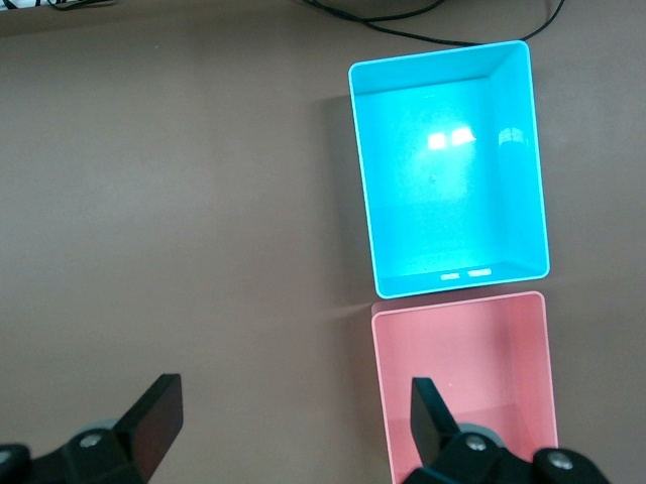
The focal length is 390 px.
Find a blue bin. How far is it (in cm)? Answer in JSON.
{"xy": [449, 162], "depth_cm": 62.6}
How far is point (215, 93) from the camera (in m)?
0.62
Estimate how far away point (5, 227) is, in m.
0.64
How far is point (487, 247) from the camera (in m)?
0.63
